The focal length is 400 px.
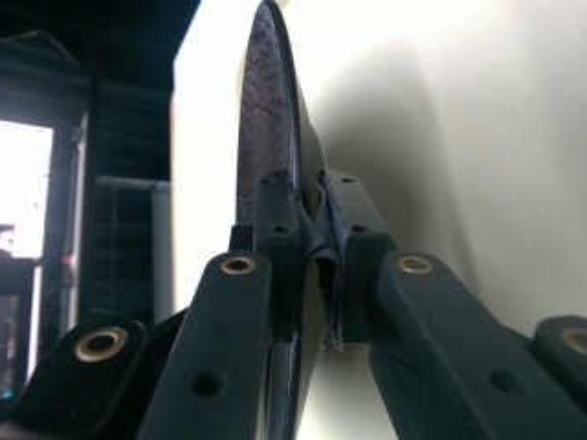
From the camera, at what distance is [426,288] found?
0.234 feet

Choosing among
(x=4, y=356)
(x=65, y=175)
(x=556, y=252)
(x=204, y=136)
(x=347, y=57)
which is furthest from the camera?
(x=65, y=175)

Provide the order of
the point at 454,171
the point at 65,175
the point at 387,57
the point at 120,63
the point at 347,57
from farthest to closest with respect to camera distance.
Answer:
the point at 120,63, the point at 65,175, the point at 347,57, the point at 387,57, the point at 454,171

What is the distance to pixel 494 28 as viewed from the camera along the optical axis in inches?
6.55

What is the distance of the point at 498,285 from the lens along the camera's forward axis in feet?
0.52

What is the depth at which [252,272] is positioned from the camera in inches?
3.01

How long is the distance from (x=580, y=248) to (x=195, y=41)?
0.56 meters

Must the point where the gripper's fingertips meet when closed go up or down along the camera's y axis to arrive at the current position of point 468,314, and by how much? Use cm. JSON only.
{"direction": "down", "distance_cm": 2.0}

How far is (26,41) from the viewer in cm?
200.7

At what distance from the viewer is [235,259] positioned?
0.08m

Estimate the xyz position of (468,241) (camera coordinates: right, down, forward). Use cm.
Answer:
(7.4, 0.9, 17.2)

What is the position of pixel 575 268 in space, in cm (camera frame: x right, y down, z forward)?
(9.4, 1.6, 13.6)

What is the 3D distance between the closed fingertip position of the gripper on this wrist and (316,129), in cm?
18.3

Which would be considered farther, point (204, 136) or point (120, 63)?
point (120, 63)

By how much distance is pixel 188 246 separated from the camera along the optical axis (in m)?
0.53

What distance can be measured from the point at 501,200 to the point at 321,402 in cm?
17.0

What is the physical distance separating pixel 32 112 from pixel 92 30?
53.5cm

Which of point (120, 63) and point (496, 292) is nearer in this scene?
point (496, 292)

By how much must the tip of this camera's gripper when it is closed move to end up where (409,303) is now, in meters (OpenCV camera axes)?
(0.019, 0.019, -0.040)

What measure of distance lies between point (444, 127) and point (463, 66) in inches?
1.06

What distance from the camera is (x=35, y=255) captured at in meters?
1.66

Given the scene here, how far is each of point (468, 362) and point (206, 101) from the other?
1.607ft

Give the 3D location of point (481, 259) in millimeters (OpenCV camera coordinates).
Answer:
(77, 16, 166)

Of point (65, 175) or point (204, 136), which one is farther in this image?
point (65, 175)

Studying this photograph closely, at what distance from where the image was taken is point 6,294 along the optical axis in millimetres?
1595

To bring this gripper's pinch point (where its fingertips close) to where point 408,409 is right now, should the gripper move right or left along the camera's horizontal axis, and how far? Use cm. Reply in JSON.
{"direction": "right", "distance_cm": 1.9}

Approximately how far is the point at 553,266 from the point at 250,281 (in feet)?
0.39
